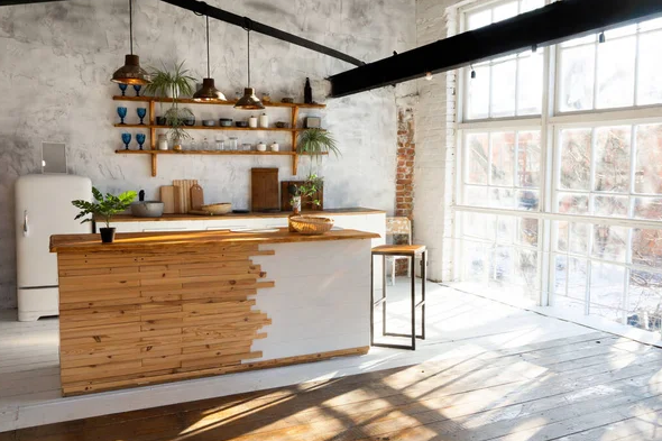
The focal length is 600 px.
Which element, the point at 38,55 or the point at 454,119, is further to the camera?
the point at 454,119

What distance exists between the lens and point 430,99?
26.5ft

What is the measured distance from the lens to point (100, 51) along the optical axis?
678cm

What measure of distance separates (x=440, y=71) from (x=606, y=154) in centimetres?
184

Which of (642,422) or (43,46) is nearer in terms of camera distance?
(642,422)

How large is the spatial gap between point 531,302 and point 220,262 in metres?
3.89

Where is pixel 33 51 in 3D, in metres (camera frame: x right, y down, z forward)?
(-3.25, -1.85, 6.52)

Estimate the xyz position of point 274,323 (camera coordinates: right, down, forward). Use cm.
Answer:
(-44, 80, 465)

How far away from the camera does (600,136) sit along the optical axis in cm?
585

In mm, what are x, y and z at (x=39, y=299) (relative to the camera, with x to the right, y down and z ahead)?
(-2964, 799, 6085)

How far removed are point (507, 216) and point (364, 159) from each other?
2177mm

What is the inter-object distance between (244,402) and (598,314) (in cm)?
388

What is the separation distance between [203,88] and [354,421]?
3.00 metres

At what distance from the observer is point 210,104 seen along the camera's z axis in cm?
737

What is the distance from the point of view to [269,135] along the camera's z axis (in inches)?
303

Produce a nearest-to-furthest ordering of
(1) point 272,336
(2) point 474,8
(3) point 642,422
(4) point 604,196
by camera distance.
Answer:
(3) point 642,422
(1) point 272,336
(4) point 604,196
(2) point 474,8

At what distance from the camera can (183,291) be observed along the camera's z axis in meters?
4.36

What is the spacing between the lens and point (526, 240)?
677 centimetres

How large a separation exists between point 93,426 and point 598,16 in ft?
13.7

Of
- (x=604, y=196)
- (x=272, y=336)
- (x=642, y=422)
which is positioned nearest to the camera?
(x=642, y=422)

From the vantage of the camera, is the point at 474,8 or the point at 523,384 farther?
the point at 474,8

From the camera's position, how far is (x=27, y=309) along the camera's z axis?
19.9 ft

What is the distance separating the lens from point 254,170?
7591mm
